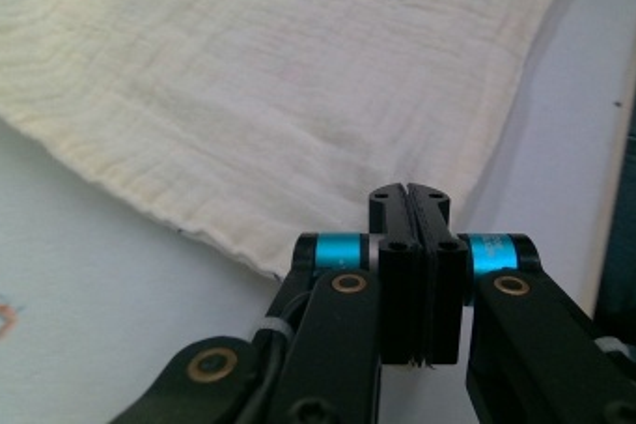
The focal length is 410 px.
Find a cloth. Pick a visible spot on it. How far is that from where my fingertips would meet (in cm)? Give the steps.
Where the fingertips would meet: at (400, 226), depth ≈ 11.4 cm
Cloth: at (243, 98), depth ≈ 15.9 cm
Forward = object depth - fingertip depth = 15.9 - 11.4 = 4.5 cm
Right of the fingertips ≈ -5.8 cm
Down from the fingertips ≈ -4.7 cm
Distance = sqrt(forward^2 + right^2 + down^2) = sqrt(4.5^2 + (-5.8)^2 + (-4.7)^2) = 8.7 cm
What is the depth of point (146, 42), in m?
0.172
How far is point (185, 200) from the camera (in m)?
0.135
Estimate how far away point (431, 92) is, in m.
0.165
